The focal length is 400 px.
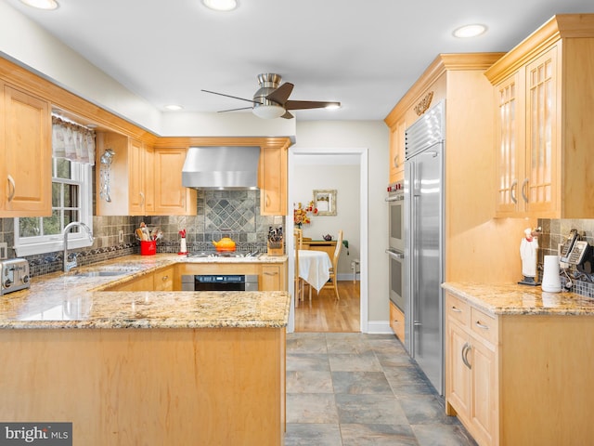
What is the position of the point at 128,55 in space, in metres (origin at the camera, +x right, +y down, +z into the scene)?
(-1.13, -1.12, 2.70)

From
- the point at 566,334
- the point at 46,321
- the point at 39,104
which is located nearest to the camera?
the point at 46,321

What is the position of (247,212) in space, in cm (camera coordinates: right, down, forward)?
(-58, -12, 468)

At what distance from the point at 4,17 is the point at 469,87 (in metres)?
2.72

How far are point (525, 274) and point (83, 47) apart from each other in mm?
3145

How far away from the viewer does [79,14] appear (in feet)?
7.06

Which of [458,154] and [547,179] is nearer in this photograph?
[547,179]

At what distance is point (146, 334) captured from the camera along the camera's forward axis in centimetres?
168

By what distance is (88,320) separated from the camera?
65.9 inches

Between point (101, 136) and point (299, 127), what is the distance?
6.64 feet

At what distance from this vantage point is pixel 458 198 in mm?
2682

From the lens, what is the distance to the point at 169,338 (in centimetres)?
168

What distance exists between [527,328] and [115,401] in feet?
6.35

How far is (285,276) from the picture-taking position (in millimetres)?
4266

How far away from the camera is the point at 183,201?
4.39 meters

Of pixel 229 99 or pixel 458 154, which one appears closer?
pixel 458 154

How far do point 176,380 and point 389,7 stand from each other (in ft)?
6.75

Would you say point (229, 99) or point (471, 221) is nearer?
point (471, 221)

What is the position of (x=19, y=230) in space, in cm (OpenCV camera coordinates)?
(-191, 5, 276)

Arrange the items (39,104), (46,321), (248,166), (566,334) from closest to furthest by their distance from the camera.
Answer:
(46,321)
(566,334)
(39,104)
(248,166)

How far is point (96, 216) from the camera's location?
3768 mm

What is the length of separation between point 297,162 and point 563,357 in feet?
20.6

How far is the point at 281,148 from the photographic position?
14.2 feet
